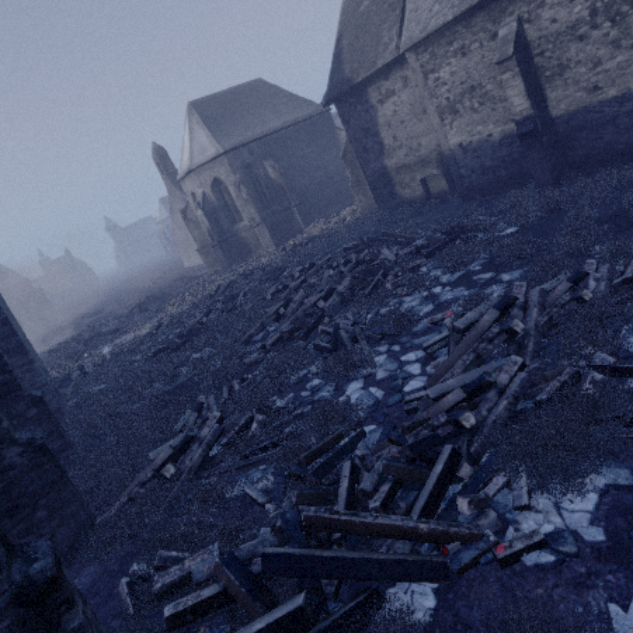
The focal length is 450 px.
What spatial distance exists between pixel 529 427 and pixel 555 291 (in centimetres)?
345

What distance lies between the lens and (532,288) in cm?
899

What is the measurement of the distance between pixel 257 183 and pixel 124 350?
15.7 m

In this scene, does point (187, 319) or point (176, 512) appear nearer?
point (176, 512)

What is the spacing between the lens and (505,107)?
16.5m

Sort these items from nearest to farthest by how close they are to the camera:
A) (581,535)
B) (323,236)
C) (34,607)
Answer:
(34,607) → (581,535) → (323,236)

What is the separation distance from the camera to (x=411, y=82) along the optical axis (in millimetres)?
19464

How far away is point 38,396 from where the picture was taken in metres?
11.1

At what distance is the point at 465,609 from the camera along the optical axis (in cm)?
468

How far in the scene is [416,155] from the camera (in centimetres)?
2156

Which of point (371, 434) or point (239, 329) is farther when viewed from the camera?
point (239, 329)

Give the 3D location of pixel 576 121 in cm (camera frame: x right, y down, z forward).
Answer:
(867, -662, 1519)

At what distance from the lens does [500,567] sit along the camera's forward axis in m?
4.87

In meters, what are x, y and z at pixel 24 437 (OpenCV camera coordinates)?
(-4.92, 2.00, 7.44)

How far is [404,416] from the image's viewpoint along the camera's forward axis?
779cm

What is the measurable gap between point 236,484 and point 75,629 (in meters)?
3.59

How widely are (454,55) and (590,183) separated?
7.28 meters

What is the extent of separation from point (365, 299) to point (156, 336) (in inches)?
464

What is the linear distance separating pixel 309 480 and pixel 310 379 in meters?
4.07

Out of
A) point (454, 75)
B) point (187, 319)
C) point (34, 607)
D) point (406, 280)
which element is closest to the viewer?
point (34, 607)

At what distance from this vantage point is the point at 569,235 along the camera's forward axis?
35.5 ft

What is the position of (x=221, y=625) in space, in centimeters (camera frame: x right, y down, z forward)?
(-104, 324, 508)
